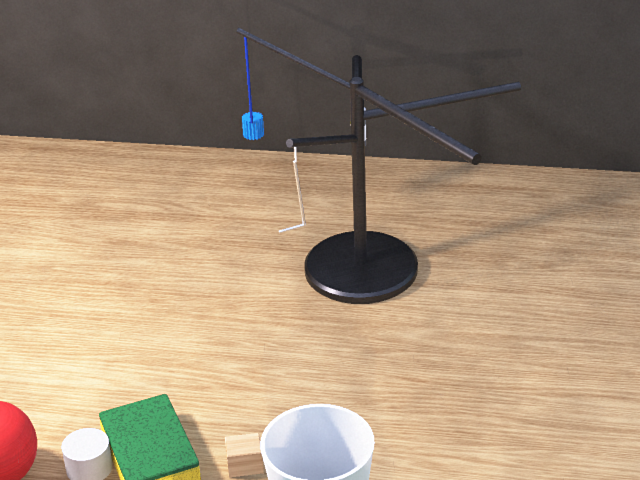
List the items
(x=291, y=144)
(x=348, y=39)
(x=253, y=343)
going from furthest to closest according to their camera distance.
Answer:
1. (x=348, y=39)
2. (x=253, y=343)
3. (x=291, y=144)

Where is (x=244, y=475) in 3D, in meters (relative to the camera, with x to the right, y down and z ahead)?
(-0.067, 0.210, 1.193)

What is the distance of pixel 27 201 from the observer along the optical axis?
1584 millimetres

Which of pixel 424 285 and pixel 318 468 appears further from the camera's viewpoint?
pixel 424 285

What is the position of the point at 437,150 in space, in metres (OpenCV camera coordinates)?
(0.142, -0.108, 1.618)

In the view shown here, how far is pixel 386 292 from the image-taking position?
139.1 centimetres

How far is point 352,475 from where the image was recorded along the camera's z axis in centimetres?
103.4

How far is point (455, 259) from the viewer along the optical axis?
1.46 m

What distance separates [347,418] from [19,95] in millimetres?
780

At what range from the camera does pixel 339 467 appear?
1120mm

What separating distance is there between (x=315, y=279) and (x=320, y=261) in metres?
0.03

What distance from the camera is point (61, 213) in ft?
5.12

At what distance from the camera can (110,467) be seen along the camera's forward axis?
1.20 m

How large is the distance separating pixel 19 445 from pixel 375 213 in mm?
540

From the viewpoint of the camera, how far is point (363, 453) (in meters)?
1.09

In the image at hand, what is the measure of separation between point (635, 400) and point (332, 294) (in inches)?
12.95

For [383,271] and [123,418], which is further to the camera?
[383,271]

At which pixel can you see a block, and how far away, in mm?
[244,455], 1179 mm
